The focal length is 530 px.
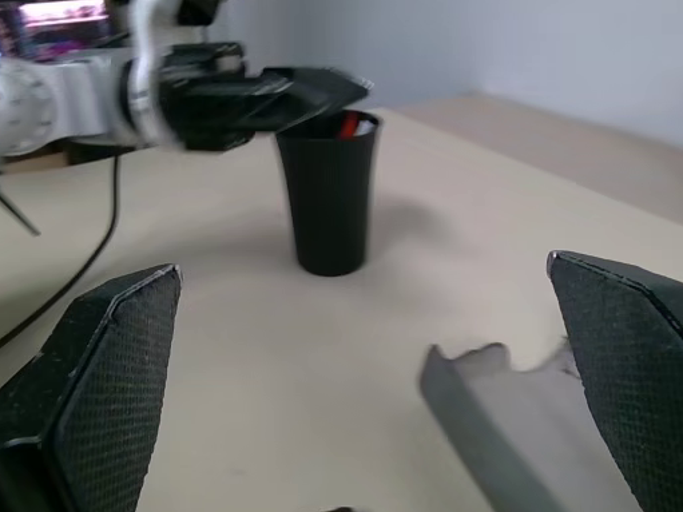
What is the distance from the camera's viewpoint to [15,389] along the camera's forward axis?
0.06 metres

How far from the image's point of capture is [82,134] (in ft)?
1.08

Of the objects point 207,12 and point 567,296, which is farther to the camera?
point 207,12

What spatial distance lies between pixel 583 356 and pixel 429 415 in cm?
20.9

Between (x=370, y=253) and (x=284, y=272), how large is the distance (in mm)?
76

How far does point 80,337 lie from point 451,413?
9.34 inches

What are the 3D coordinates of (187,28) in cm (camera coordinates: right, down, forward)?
(-8.9, -13.2, 30.0)

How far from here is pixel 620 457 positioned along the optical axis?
0.265ft

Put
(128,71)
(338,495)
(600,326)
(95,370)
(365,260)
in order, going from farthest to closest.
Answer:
(365,260), (128,71), (338,495), (600,326), (95,370)

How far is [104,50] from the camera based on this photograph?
33.5cm

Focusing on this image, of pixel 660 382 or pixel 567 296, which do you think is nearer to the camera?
pixel 660 382

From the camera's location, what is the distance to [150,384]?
0.08m

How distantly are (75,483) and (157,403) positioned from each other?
0.085ft

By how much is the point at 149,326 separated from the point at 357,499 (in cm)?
19.5

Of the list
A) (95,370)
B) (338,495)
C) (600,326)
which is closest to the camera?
(95,370)

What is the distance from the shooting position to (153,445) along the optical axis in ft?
0.27

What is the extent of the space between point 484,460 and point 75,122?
306 millimetres

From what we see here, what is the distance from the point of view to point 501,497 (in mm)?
236

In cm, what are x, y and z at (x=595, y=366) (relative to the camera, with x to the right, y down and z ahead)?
(4.1, 1.8, 8.8)

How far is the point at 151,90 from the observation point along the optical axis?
0.30m

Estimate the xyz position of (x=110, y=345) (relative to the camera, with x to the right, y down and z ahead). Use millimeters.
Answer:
(-30, 12, 67)

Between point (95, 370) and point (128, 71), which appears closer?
point (95, 370)

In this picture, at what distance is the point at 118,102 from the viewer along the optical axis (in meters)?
0.32
